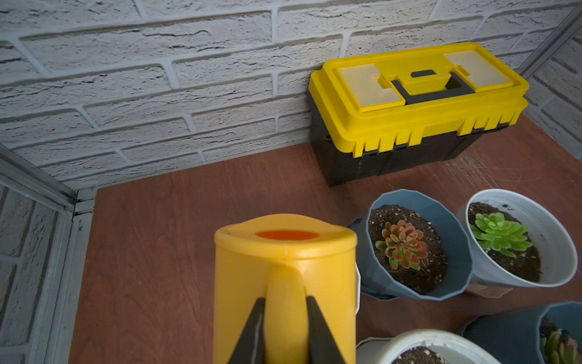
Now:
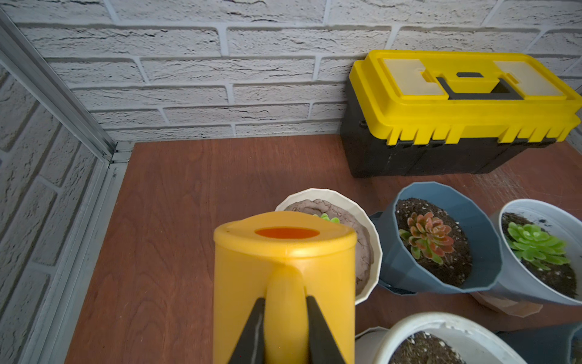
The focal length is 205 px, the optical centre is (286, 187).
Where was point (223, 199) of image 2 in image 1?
[200, 234]
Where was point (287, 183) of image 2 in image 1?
[264, 204]
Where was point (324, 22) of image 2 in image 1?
[273, 40]
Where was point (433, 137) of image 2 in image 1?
[396, 143]
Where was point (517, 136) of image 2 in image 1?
[474, 127]
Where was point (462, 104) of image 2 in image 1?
[418, 108]
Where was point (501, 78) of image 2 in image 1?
[452, 72]
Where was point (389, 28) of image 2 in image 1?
[340, 36]
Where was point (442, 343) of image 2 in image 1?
[427, 351]
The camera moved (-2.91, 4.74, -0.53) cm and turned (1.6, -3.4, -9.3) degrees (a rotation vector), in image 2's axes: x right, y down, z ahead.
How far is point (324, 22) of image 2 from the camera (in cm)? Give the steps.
Match in image 1: (273, 40)
Lens distortion: small, but non-square pixels can throw off triangulation
Depth by eye ≈ 35.2 cm
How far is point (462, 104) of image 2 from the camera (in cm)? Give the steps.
Match in image 1: (418, 108)
Lens distortion: small
Corrected for the turn = (418, 108) rotated by (-1.6, 3.4, 9.3) degrees = (446, 135)
Shift in y = 135 - 104 = 31 px
Pixels from centre = 135 - 187 = -52 px
Depth = (focal length * move down - pixels from centre * move ahead) / shift = (205 * 4.74 - (-52) * (-0.53)) / 31 = (971.7 - 27.56) / 31 = 944.14 / 31 = 30.5 cm
